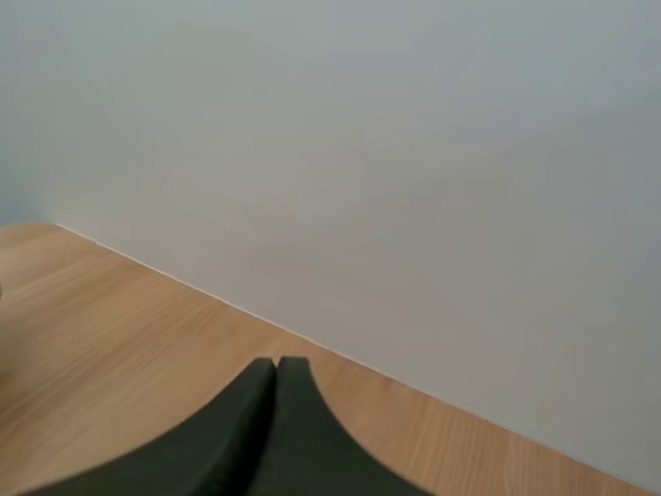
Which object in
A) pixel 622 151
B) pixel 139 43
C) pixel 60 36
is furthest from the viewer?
pixel 60 36

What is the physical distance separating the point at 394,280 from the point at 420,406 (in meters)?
0.131

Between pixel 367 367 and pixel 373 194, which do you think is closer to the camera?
pixel 373 194

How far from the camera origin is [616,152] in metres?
0.341

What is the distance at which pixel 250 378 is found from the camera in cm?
10.3

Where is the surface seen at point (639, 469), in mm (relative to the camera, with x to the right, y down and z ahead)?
(279, 200, 422)

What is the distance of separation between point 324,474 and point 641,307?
397 millimetres

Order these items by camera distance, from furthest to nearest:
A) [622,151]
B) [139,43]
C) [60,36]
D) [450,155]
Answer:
[60,36] > [139,43] > [450,155] > [622,151]

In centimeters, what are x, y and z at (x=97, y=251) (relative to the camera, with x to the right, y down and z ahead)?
(-31.1, 0.4, 63.5)

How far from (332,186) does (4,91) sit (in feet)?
1.575

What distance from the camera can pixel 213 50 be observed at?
1.499 feet

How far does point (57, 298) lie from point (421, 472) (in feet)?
1.402

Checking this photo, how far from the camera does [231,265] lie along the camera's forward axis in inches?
21.83

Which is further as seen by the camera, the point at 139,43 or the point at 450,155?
the point at 139,43

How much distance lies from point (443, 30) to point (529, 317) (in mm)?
251

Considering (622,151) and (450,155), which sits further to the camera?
(450,155)

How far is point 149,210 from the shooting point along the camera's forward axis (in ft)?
1.908

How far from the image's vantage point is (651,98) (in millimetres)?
320

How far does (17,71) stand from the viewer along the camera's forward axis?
23.32 inches

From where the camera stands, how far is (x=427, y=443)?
433 mm

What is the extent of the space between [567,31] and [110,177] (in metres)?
0.515

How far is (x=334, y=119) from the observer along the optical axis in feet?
1.408

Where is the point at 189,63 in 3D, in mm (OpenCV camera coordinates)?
(-141, -185, 474)
